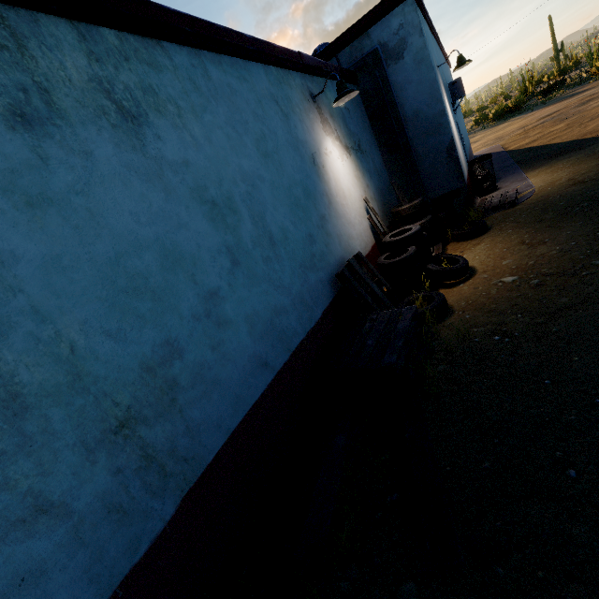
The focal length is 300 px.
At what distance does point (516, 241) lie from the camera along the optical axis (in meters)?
5.05

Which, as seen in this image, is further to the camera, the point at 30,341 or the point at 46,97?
the point at 46,97

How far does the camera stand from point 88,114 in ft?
6.76

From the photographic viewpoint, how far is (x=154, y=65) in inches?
102

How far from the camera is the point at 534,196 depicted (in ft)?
22.4

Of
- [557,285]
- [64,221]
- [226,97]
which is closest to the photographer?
[64,221]

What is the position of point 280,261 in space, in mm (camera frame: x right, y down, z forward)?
(-220, -434, 3430)

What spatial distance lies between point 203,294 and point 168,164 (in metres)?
1.12

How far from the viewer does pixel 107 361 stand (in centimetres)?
184

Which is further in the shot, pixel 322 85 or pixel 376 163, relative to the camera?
pixel 376 163

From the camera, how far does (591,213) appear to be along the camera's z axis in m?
4.82

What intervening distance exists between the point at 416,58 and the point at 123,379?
8270 millimetres

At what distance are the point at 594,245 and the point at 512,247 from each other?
1.06 meters

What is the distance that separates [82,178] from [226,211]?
119 cm

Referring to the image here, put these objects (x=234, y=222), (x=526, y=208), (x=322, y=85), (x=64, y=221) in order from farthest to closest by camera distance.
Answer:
(x=526, y=208), (x=322, y=85), (x=234, y=222), (x=64, y=221)

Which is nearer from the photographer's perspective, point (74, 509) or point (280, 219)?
point (74, 509)

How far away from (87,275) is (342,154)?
4998 millimetres

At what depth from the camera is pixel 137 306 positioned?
6.73 ft

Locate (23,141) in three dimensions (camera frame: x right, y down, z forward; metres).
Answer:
(-1.60, -0.91, 1.74)

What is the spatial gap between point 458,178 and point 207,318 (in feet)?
24.0

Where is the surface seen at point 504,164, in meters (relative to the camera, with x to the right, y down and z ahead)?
(7.83, -5.15, 11.41)

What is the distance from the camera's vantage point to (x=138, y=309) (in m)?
2.05

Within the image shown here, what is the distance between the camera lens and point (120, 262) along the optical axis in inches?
79.7
